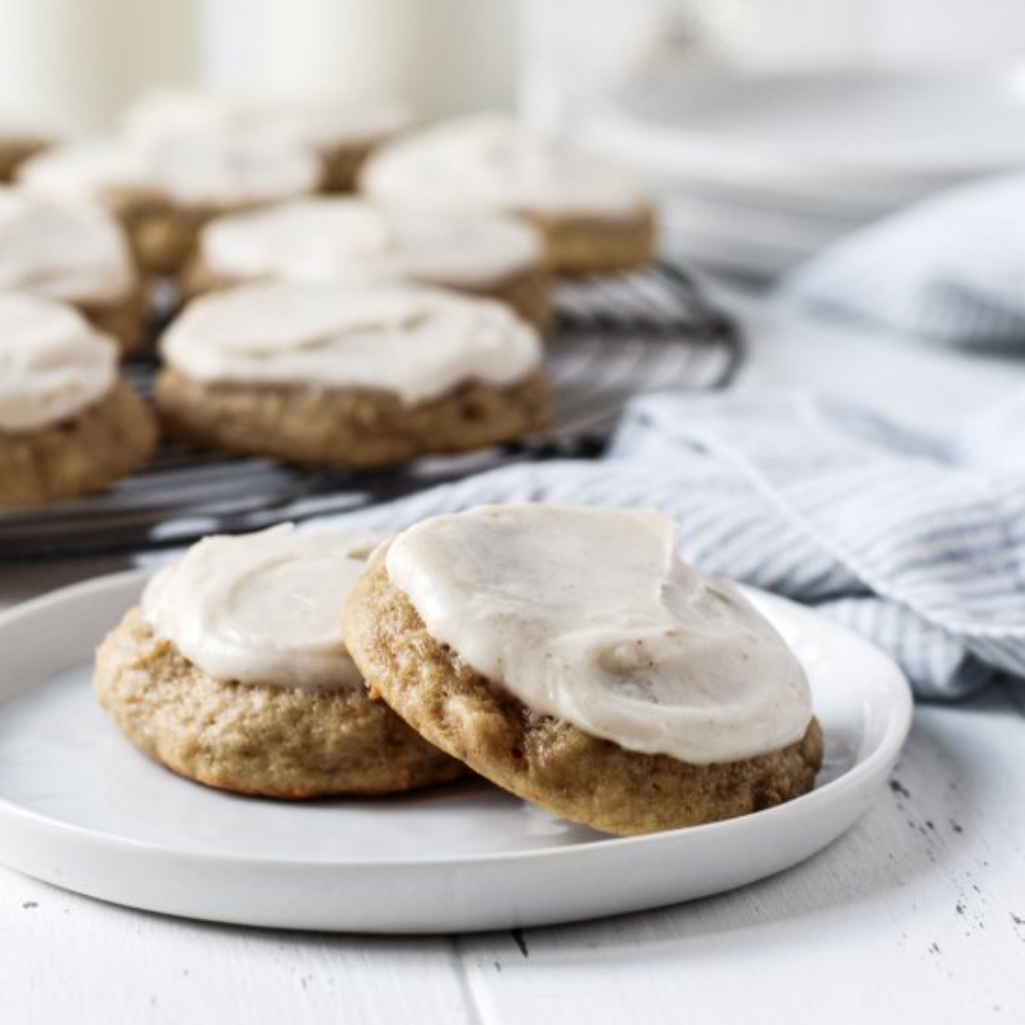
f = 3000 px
Compute the real length of the frosted cookie at x=584, y=666. Answer in inches. Roughly is fine. Just the number. 3
closer to camera: the banana bread cookie at x=351, y=373 or the frosted cookie at x=584, y=666? frosted cookie
Before I go further, how long is the banana bread cookie at x=351, y=373 in inches? Roughly is fine. Just the number. 3
